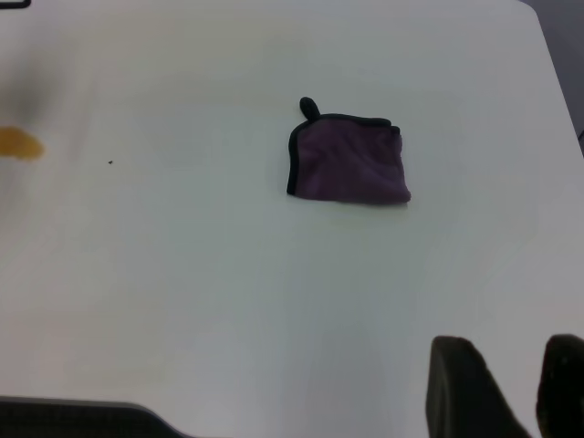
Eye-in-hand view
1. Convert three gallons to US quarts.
12 US quarts
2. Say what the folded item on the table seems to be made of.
It seems to be made of soft fabric.
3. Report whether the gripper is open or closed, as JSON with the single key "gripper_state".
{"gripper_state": "open"}
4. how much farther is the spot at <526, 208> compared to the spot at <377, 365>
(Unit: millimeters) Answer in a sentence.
Taking the spot at <377, 365> as the reference, the spot at <526, 208> is farther away by 102 mm.
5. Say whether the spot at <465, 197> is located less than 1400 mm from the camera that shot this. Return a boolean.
true
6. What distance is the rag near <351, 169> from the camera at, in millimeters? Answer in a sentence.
The photo places the rag near <351, 169> at a depth of 577 mm.
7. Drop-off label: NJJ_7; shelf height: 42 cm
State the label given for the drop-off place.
The drop-off label is NJJ_7.
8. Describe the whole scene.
A pale, smooth tabletop fills most of the view, with a dark purple folded cloth with black edging lying on it. A yellowish-orange patch and a small dark speck are on the left side. Two black gripper fingers reach in from the bottom right corner.
